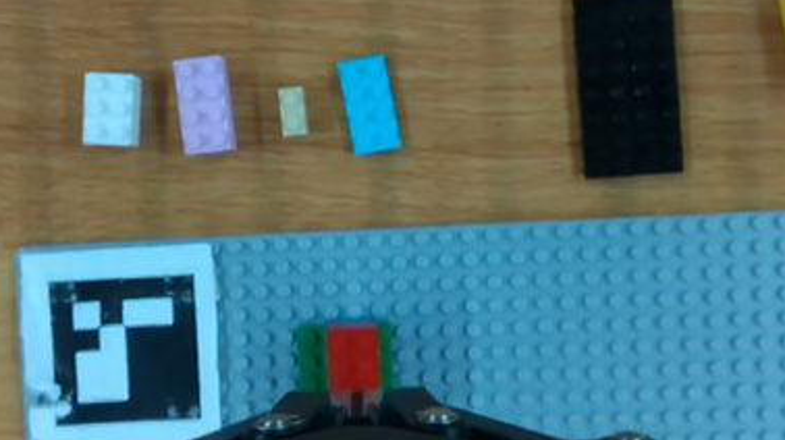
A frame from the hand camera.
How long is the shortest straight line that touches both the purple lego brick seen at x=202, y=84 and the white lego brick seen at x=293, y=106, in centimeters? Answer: 1.6 cm.
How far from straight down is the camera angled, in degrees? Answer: 4 degrees.
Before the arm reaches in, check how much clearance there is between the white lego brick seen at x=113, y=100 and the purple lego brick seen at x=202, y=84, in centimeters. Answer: 1.3 cm.
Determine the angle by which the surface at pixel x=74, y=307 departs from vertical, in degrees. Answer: 89 degrees.
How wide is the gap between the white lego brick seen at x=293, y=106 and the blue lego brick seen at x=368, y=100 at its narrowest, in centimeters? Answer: 1.2 cm.
